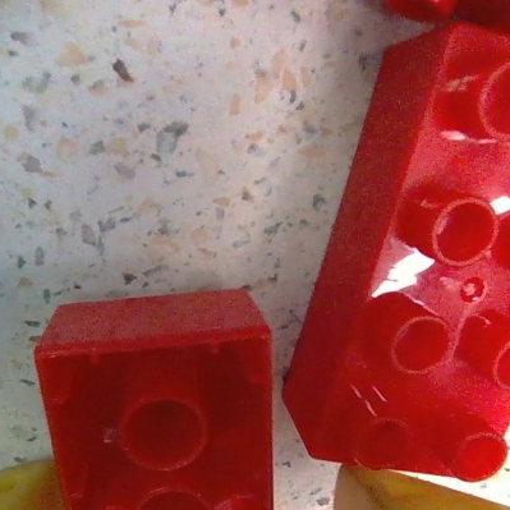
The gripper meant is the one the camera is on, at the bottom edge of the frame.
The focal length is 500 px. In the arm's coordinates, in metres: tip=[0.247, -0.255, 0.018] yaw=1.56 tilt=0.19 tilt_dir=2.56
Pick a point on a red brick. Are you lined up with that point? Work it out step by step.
Red brick: at (155, 436)
Spot straight below the gripper: (199, 488)
Gap right in the image ≈ -0.007 m
Gap up in the image ≈ 0.022 m
Image right, in the arm's axes = (cos(yaw), sin(yaw)) = (cos(1.56), sin(1.56)) = (0.011, 1.000)
Image up, in the arm's axes = (-sin(yaw), cos(yaw)) = (-1.000, 0.011)
Move = gap right * image right + gap up * image up = -0.007 * (0.011, 1.000) + 0.022 * (-1.000, 0.011) = (-0.022, -0.007) m
Goal = tip + move = (0.247, -0.255) + (-0.022, -0.007) = (0.225, -0.262) m
Length of the move = sqrt((-0.022)^2 + (-0.007)^2) = 0.023 m
Lined up (within 0.02 m)? 0.023 >= 0.02, so no
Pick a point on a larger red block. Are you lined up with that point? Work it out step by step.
Larger red block: at (449, 256)
Spot straight below the gripper: (199, 488)
Gap right in the image ≈ 0.032 m
Gap up in the image ≈ 0.047 m
Image right, in the arm's axes = (cos(yaw), sin(yaw)) = (cos(1.56), sin(1.56)) = (0.011, 1.000)
Image up, in the arm's axes = (-sin(yaw), cos(yaw)) = (-1.000, 0.011)
Move = gap right * image right + gap up * image up = 0.032 * (0.011, 1.000) + 0.047 * (-1.000, 0.011) = (-0.047, 0.033) m
Goal = tip + move = (0.247, -0.255) + (-0.047, 0.033) = (0.200, -0.222) m
Length of the move = sqrt((-0.047)^2 + 0.033^2) = 0.057 m
Lined up (within 0.02 m)? 0.057 >= 0.02, so no
